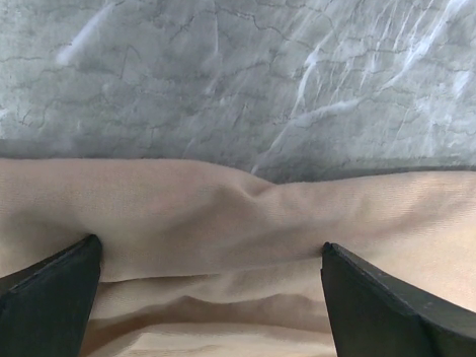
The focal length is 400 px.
[request] How far is the tan cloth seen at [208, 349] displaced sideways from the gripper fingers?
[reply] 0.2 cm to the left
